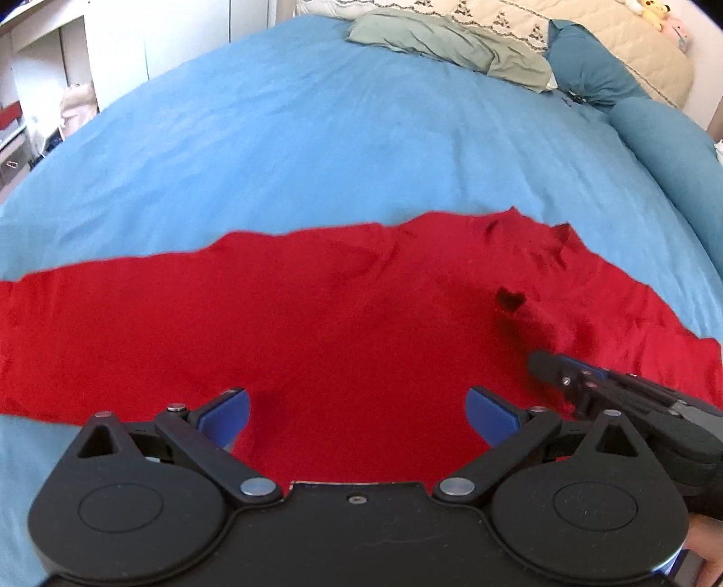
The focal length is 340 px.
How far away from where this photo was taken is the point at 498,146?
41.8 cm

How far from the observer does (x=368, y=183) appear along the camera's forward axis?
12.07 inches

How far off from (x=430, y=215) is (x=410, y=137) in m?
0.17

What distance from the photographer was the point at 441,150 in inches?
14.71

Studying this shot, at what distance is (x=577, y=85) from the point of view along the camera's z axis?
32.22 inches

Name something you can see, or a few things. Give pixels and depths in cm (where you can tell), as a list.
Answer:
- red garment [280, 325]: 20.3 cm
- blue bed sheet [316, 149]: 32.9 cm
- patterned cream quilt [629, 45]
- green pillow [452, 43]: 70.6 cm

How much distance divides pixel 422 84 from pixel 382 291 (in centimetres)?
54.3

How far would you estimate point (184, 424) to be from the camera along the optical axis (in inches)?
3.26

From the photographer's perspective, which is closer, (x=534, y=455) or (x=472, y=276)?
(x=534, y=455)

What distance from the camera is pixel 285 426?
17.0 centimetres

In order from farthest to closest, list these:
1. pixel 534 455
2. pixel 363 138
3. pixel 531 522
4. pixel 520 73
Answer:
pixel 520 73
pixel 363 138
pixel 534 455
pixel 531 522

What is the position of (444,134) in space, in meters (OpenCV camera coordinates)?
(0.115, -0.242, 0.405)

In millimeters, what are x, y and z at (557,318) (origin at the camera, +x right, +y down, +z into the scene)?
(155, 6, 232)

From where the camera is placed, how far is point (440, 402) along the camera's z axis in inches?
7.44

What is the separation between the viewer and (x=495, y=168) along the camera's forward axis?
0.38 metres

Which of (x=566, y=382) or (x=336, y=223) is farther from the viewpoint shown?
(x=336, y=223)

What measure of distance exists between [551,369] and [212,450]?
7.43 inches

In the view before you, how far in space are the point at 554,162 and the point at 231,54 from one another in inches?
26.80
